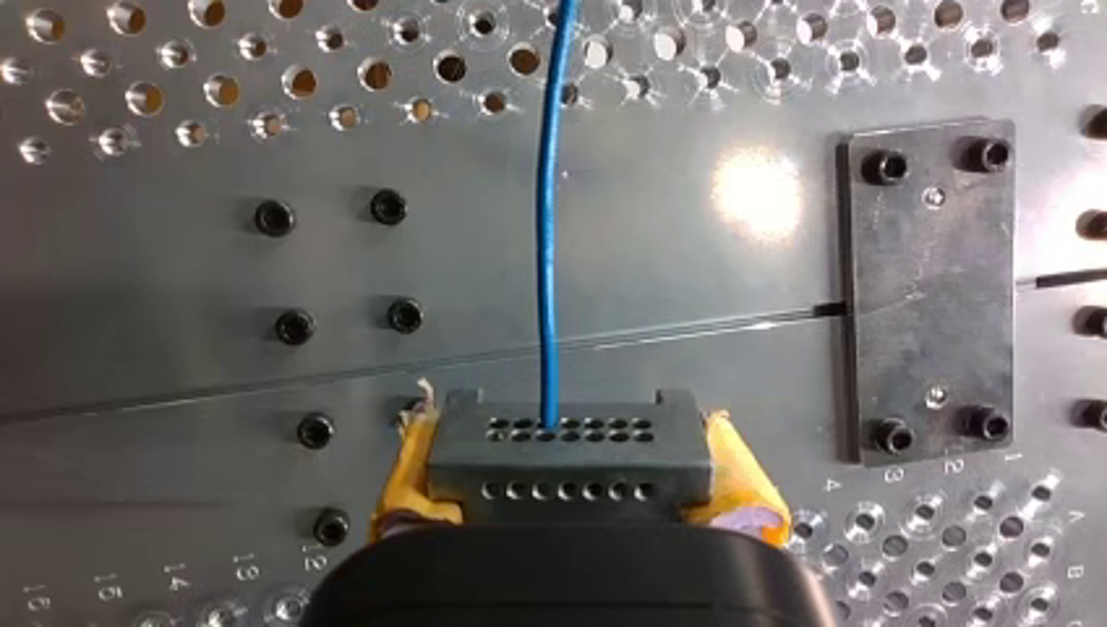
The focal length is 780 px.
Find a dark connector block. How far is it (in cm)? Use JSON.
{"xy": [562, 453], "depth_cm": 11.4}
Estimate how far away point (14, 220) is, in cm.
20.9
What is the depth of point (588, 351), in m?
0.231
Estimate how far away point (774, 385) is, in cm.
23.9
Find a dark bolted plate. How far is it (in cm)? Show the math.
Pixel: (925, 286)
Edge pixels: (926, 124), (926, 458)
Apparent span = 458 - 124 = 334 px
Physical span ~ 10.0 cm
Distance = focal length * physical span / apparent span = 780 * 10.0 / 334 = 23.4 cm
